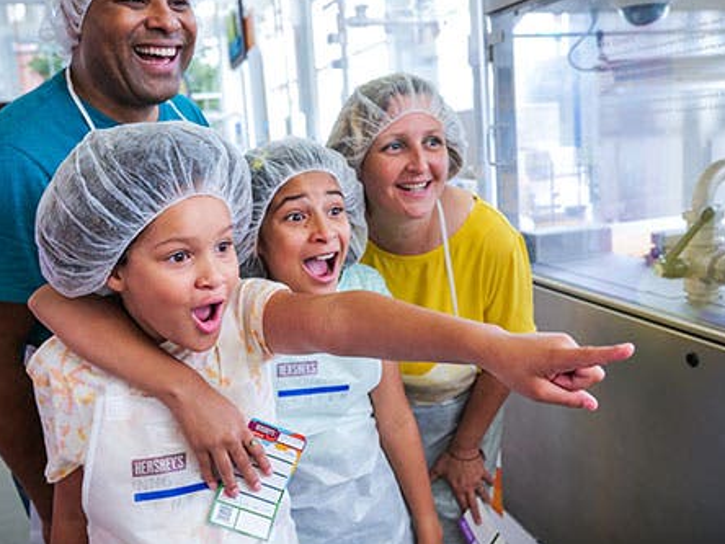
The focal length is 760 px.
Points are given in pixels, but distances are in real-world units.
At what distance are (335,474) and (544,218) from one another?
1.30 meters

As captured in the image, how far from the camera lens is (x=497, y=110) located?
218 cm

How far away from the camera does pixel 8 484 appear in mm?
3344

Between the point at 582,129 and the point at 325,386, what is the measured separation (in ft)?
4.23

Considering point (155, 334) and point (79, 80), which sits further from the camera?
point (79, 80)

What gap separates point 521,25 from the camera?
2.08 meters

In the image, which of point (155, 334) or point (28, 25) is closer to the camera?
point (155, 334)

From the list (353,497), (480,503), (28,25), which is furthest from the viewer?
(28,25)

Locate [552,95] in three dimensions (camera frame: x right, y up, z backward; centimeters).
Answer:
(54, 50, -215)

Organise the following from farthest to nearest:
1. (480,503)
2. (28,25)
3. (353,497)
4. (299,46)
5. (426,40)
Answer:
(28,25)
(299,46)
(426,40)
(480,503)
(353,497)

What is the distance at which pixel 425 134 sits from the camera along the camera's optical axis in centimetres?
141

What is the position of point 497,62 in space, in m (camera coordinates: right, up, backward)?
(0.38, 0.58, -2.11)

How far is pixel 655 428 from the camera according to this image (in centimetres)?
165

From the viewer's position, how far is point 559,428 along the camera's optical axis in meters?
2.03

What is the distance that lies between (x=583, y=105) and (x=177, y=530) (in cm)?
161

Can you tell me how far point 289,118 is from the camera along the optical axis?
6488mm

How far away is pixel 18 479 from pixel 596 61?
5.54 feet

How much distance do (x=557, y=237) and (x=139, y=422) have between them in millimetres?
1530

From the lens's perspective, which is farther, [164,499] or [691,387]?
[691,387]

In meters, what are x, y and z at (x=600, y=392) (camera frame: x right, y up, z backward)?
(0.57, -0.29, -1.81)

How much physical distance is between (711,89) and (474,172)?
0.89 metres

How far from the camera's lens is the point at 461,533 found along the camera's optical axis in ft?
4.91

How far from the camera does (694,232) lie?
1.69 m
